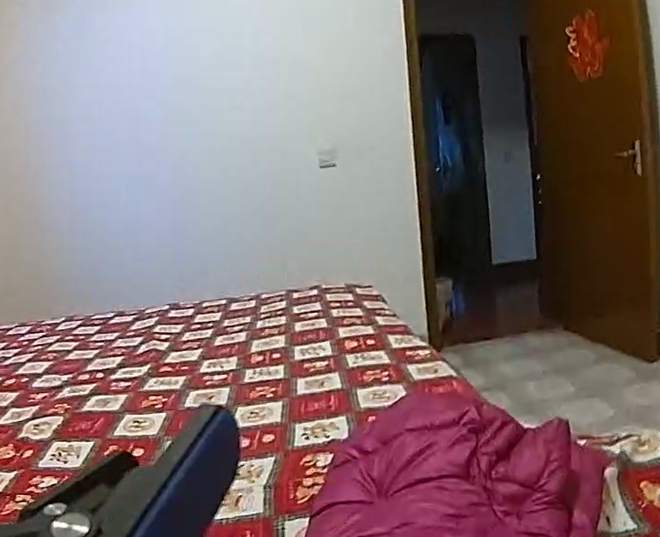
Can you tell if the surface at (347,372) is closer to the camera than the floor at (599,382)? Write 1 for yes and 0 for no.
1

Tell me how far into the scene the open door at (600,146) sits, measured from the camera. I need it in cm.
Roughly 227.0 centimetres.

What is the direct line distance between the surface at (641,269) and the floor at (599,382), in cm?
Roughly 53.3 centimetres.

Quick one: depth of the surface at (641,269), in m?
Roughly 2.121 metres.

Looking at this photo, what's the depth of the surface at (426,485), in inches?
Roughly 16.1 inches.

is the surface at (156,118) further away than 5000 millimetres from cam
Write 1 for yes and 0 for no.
0

